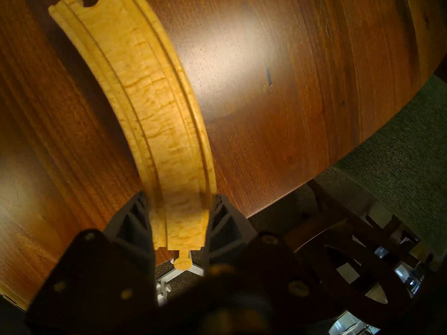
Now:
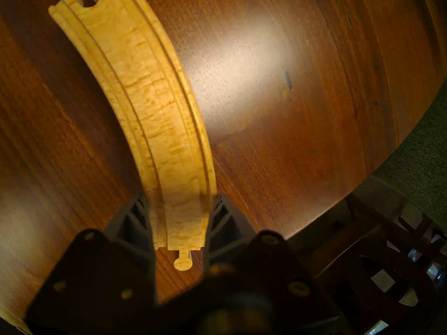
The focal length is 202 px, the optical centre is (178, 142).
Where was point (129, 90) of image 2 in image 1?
moved
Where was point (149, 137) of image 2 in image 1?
moved
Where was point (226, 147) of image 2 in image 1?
[212, 128]
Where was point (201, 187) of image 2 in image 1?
moved
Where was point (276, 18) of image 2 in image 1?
[265, 23]
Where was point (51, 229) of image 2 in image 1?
[52, 193]
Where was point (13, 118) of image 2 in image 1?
[26, 89]
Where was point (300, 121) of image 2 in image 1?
[275, 112]
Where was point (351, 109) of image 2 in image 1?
[320, 106]
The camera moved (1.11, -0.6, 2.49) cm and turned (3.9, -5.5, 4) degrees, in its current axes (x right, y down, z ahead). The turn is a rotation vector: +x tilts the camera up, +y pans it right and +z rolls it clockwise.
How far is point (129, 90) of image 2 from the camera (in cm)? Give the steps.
Match in image 1: it moved, so can't triangulate
Estimated depth ≈ 9.7 cm
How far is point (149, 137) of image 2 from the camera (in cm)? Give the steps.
Match in image 1: it moved, so can't triangulate
Estimated depth ≈ 10.4 cm
